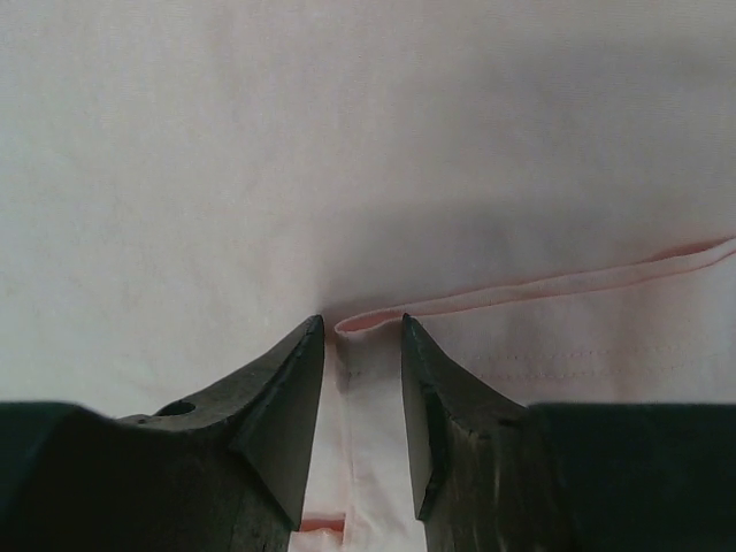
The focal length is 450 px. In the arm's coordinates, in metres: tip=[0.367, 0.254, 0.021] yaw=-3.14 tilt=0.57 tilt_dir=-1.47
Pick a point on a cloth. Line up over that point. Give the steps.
Cloth: pixel (228, 169)
Where the gripper would land: (361, 326)
Offset right in the image ≈ -0.041 m
Offset up in the image ≈ 0.051 m
Image right, in the arm's axes = (cos(yaw), sin(yaw)) = (cos(-3.14), sin(-3.14)) = (-1.000, -0.002)
Image up, in the arm's axes = (-sin(yaw), cos(yaw)) = (0.002, -1.000)
Move = offset right × image right + offset up × image up = -0.041 × (-1.000, -0.002) + 0.051 × (0.002, -1.000) = (0.041, -0.051) m
Goal = tip + move = (0.367, 0.254) + (0.041, -0.051) = (0.408, 0.203) m
Length of the move = √(0.041² + (-0.051)²) = 0.065 m
Lined up before the move (within 0.02 m)? 0.065 ≥ 0.02, so no
